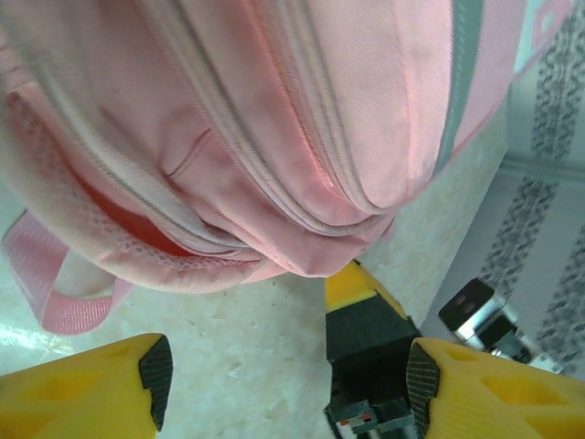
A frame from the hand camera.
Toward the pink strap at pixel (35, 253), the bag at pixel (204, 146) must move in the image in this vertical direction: down.
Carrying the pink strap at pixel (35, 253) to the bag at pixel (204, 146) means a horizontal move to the right in the frame.
